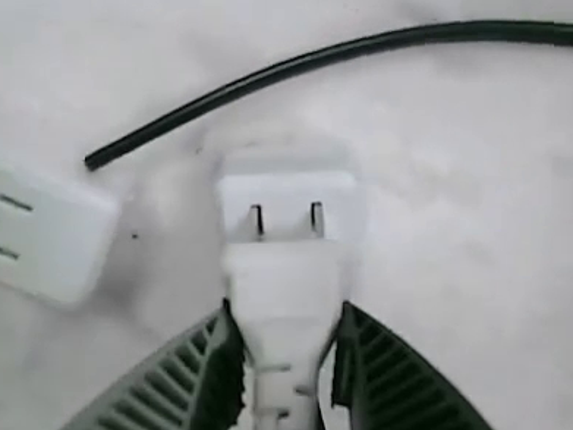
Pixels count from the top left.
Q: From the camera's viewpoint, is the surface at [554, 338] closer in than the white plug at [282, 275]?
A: no
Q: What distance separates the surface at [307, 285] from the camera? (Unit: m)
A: 0.121m
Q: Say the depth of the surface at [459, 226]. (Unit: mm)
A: 136mm
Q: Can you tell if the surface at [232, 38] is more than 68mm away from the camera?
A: yes
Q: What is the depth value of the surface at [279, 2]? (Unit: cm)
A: 11.5cm
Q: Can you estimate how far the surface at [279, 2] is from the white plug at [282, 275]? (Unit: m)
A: 0.048m
